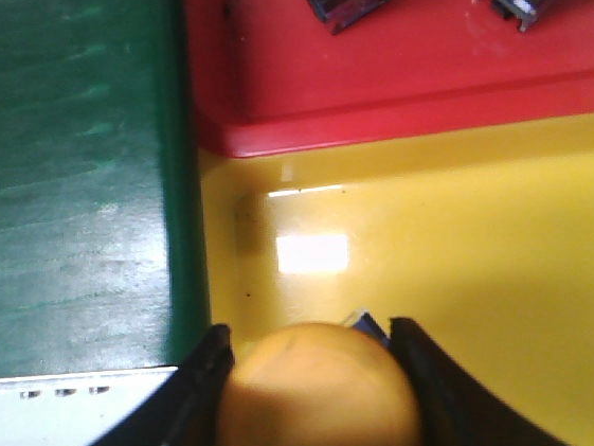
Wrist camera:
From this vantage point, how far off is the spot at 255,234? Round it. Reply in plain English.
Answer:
It's roughly 25 centimeters from the lens.
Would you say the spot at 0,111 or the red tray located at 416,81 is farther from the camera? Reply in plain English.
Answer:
Probably the red tray located at 416,81.
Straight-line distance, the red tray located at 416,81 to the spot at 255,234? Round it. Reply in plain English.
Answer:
About 10 centimeters, straight-line.
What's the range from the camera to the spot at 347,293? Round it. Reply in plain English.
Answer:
The depth is 24 centimeters.
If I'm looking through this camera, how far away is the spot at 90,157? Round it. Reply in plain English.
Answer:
That's 19 centimeters.
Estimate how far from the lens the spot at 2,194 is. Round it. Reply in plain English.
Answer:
About 20 centimeters.
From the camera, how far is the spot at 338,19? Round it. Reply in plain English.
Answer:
The camera is 24 centimeters from the spot at 338,19.
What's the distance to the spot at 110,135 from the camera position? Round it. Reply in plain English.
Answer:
Close to 19 centimeters.
